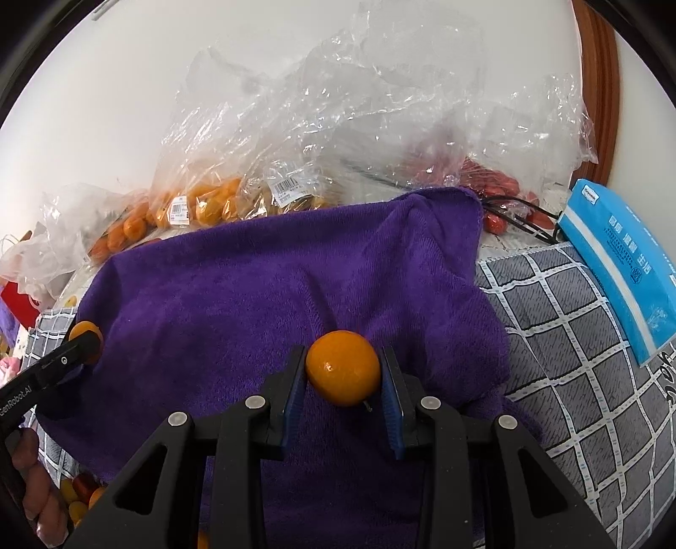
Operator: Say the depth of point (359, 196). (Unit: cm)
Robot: About 23.2 cm.
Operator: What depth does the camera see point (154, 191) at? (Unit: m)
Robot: Point (154, 191) sits about 0.285 m away.
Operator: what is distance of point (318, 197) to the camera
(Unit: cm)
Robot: I'd estimate 23.6 cm.
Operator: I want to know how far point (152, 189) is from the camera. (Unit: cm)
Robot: It's 28.5 cm away.
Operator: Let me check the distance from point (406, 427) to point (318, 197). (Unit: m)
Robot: Around 0.215 m, point to point.
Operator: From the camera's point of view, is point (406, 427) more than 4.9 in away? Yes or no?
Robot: no
